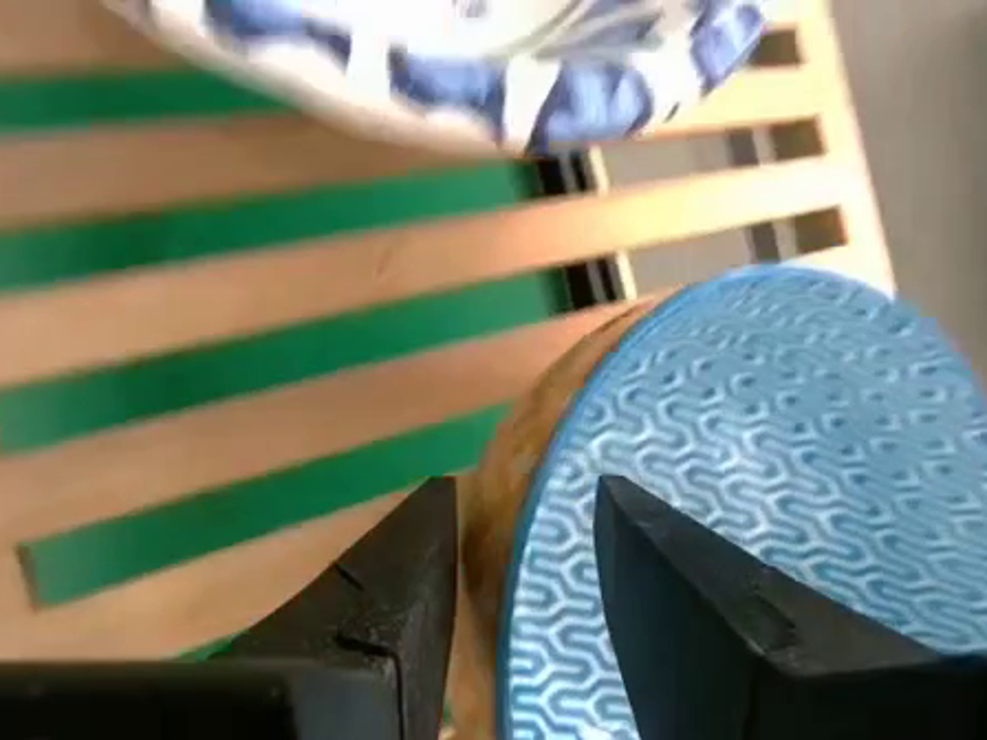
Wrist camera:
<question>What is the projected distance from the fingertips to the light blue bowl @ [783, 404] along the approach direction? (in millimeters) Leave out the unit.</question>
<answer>45</answer>
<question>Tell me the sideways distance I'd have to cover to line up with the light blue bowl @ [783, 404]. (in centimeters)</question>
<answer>right: 5.5</answer>
